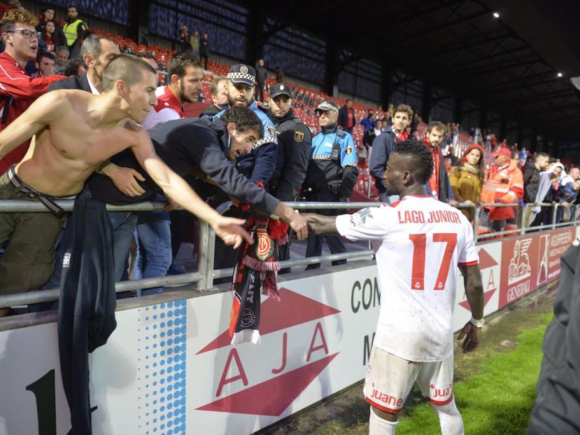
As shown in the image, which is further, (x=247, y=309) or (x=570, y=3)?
(x=570, y=3)

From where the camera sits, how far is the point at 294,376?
3255mm

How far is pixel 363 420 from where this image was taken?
3.33 metres

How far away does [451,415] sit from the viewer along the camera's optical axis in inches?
92.2

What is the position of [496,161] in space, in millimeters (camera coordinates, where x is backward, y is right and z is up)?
(-7361, 3604, 974)

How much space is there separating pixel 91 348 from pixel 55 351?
18 centimetres

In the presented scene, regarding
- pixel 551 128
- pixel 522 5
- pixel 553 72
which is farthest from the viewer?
pixel 551 128

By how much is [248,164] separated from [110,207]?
1586 millimetres

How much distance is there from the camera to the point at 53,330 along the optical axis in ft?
6.47

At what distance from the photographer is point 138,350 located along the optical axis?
229 cm

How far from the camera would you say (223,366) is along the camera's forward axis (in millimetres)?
2705

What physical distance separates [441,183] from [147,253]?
12.9ft

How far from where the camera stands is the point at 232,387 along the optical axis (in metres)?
2.77

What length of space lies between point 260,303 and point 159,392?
0.85 m

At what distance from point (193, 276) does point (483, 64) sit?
105 ft

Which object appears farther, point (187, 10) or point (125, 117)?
point (187, 10)

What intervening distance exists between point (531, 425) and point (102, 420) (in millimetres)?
1975

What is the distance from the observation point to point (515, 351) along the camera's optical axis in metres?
5.01

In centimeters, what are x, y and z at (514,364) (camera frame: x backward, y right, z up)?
(-461, 245, -161)

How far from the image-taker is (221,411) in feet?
8.92

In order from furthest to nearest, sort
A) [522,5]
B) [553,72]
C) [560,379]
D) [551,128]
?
[551,128] > [553,72] > [522,5] > [560,379]

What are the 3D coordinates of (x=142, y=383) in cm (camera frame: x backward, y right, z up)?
(-231, -82, -92)

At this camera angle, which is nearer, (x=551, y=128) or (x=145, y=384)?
(x=145, y=384)
